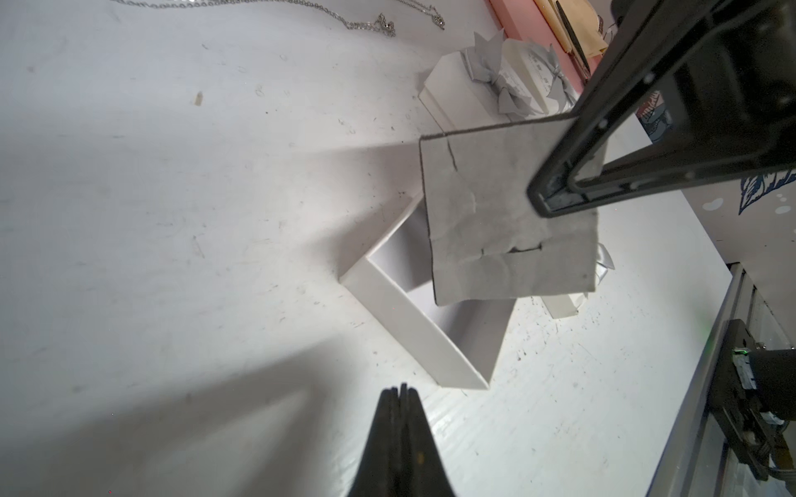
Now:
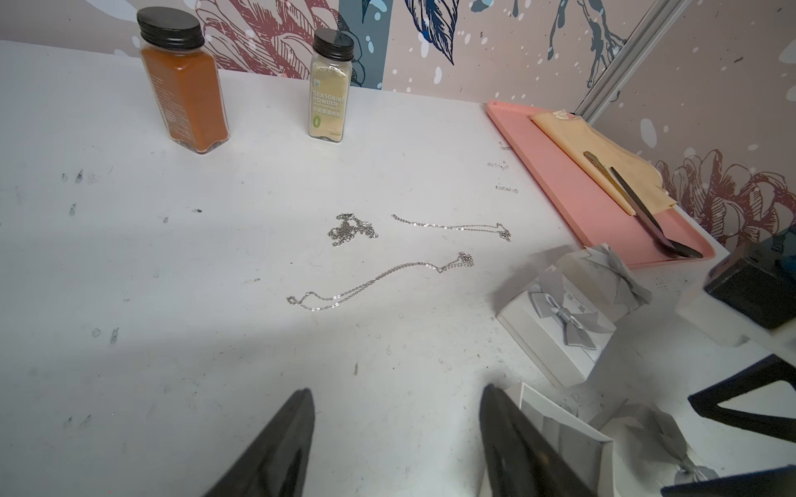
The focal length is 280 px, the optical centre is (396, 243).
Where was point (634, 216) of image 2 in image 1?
[569, 54]
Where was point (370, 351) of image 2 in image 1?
[227, 84]
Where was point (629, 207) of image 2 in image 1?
[567, 42]
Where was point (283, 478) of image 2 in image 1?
on the gripper
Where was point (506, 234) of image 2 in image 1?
[440, 20]
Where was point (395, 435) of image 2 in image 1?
[264, 186]
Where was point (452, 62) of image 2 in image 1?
out of view
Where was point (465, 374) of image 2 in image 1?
[373, 142]
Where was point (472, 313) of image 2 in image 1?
[388, 84]
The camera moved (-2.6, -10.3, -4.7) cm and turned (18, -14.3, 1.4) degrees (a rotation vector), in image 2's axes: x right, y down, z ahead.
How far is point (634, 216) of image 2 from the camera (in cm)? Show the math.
In image 1: (569, 54)
Lens distortion: small, but non-square pixels can throw off triangulation
Depth by eye ≈ 46.1 cm
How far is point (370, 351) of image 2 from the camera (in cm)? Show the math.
In image 1: (227, 84)
Lens distortion: small, but non-square pixels can throw off triangulation
Depth by eye ≈ 22.0 cm
